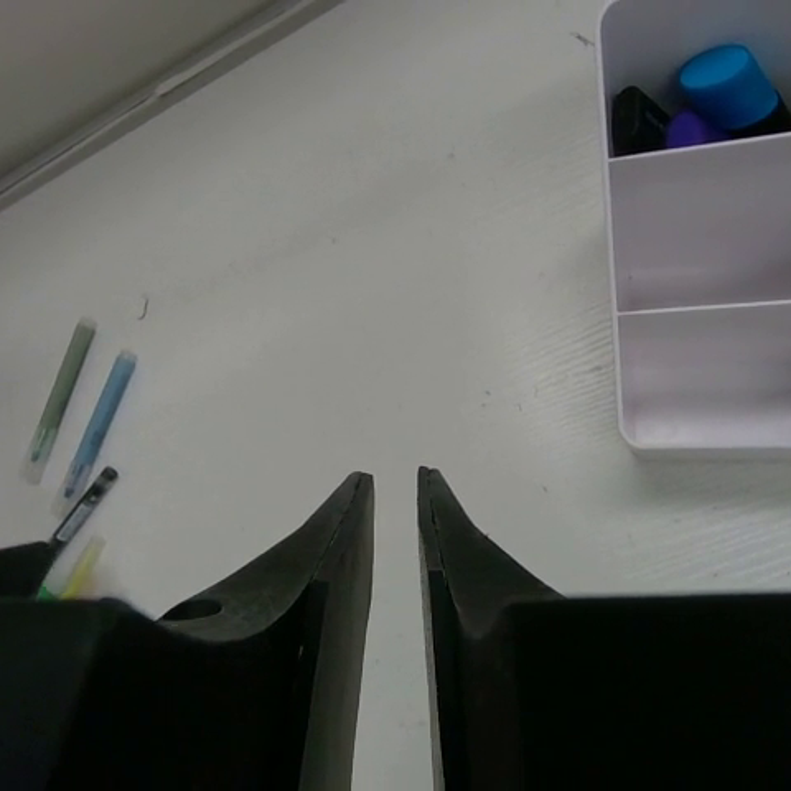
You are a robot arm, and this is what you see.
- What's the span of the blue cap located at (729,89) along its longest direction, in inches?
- around 1.3 in
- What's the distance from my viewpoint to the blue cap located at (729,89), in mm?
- Its depth is about 231 mm.
